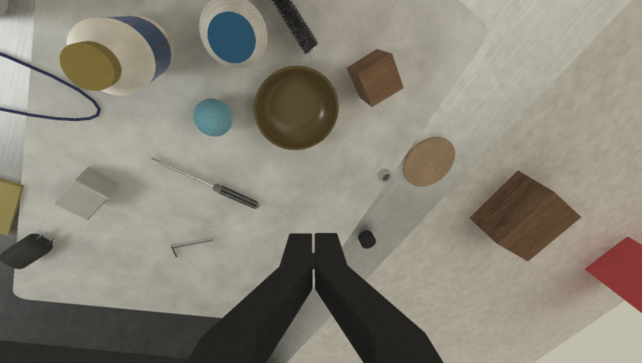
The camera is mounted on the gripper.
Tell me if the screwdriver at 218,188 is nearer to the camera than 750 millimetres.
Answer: Yes.
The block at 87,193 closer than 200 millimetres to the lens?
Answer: No.
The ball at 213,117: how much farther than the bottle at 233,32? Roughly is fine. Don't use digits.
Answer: One hundred twenty-one millimetres.
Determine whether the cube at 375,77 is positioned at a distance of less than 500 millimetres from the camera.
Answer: Yes.
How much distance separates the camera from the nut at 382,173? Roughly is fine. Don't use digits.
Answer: Four hundred thirty millimetres.
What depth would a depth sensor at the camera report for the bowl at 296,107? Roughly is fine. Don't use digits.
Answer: Three hundred fifty-two millimetres.
